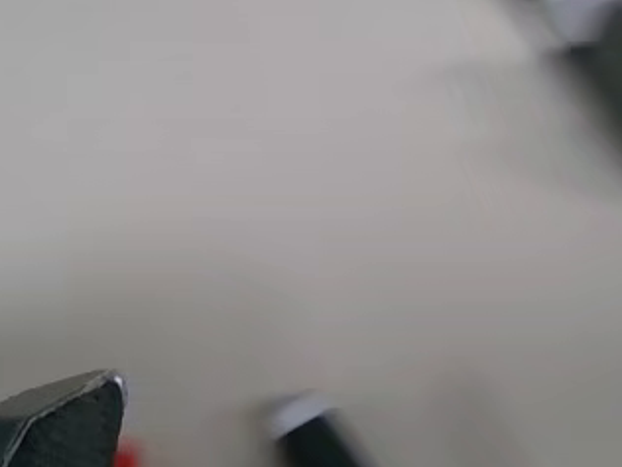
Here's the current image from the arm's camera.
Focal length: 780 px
nearer of point <461, 395> and point <615, 93> = Point <461, 395>.
point <290, 416> range from camera = 15.5 centimeters.
point <563, 133> range from camera = 21.7 centimeters.
distance from camera to point <469, 387> = 15.9 centimeters.
3D distance between point <461, 395> and point <603, 16> = 12.7 centimeters.
point <603, 16> range from camera = 22.6 centimeters.
estimated depth of point <504, 4> = 25.2 centimeters.
